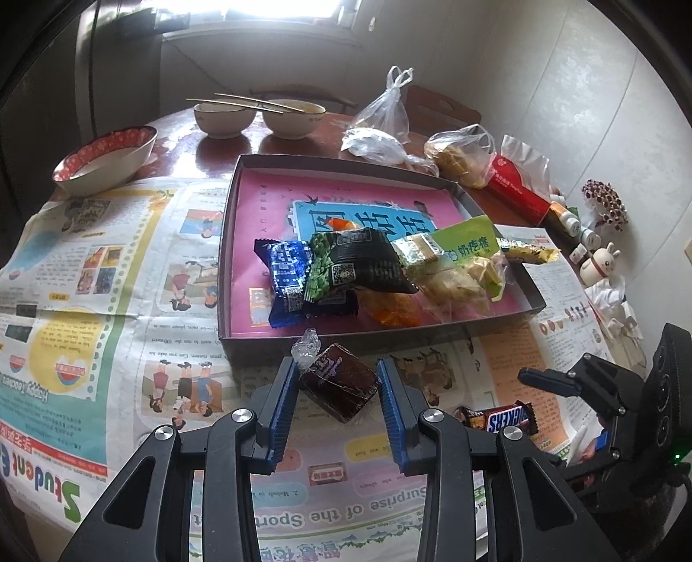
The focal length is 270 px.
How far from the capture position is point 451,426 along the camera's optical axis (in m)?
0.072

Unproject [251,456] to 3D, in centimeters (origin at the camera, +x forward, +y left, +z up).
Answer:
(6.5, 2.6, -4.7)

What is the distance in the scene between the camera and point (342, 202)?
285mm

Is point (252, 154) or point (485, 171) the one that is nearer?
point (252, 154)

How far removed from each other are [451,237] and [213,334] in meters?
0.230

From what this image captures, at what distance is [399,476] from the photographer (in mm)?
140

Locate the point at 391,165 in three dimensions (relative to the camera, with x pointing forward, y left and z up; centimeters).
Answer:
(37.9, -7.9, 20.6)

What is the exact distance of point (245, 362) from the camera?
0.513 ft

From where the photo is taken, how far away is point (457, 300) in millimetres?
201

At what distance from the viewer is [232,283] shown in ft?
0.609

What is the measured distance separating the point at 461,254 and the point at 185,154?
0.406 m

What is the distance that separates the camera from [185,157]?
30.9 centimetres

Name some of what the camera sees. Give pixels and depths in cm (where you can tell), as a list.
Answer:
- red pack (519, 194): 45.4 cm
- shallow box (229, 241)
- red-rimmed bowl (106, 157)
- dark brown wrapped snack (340, 382): 10.8 cm

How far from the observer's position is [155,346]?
0.151 meters

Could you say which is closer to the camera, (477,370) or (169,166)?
(477,370)

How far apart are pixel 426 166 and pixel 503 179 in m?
0.247

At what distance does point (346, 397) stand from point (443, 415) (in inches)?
1.66

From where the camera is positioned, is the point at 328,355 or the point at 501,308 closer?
the point at 328,355
